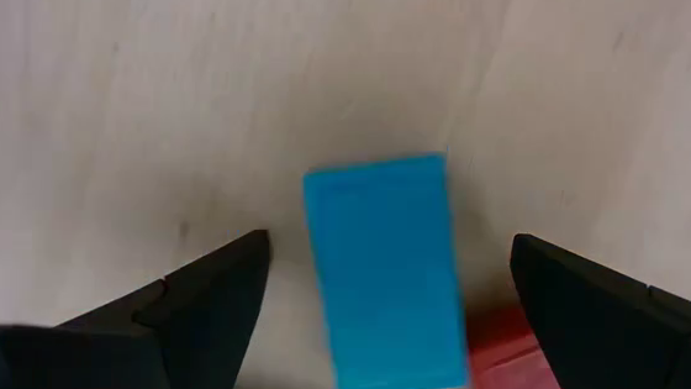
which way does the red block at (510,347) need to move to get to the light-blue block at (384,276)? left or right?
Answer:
left
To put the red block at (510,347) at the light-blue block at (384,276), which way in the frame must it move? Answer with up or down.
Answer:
up
